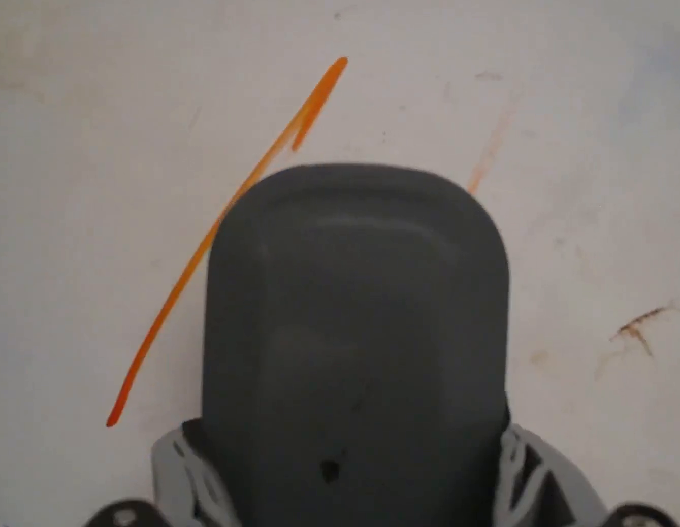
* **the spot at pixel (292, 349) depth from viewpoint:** 3.5in
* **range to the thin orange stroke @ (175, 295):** 4.8in
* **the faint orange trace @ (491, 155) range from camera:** 4.3in
